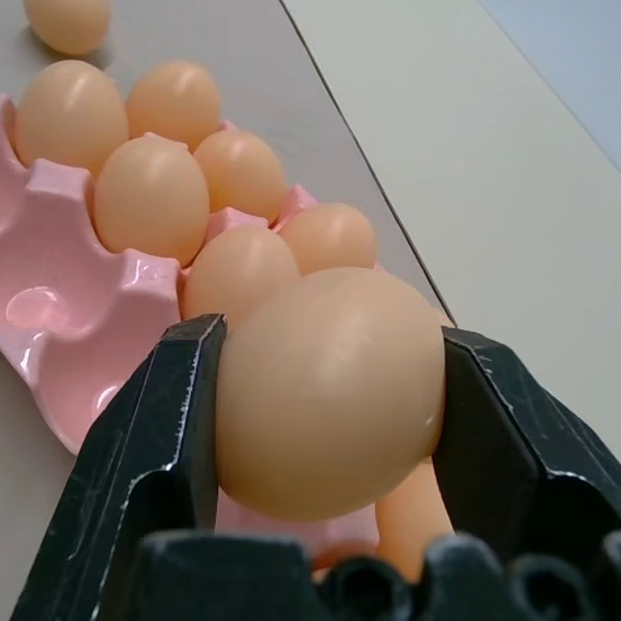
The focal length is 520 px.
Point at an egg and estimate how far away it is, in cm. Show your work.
Location: (332, 369)
Edges: (330, 269), (330, 517)
Size in pixels = 517 - 269 = 248 px
True size ≈ 4.0 cm
Distance from the camera = focal length · true size / size in pixels = 520 · 4.0 / 248 = 8.4 cm
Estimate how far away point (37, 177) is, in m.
0.160
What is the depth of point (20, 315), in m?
0.158
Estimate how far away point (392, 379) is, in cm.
7.8
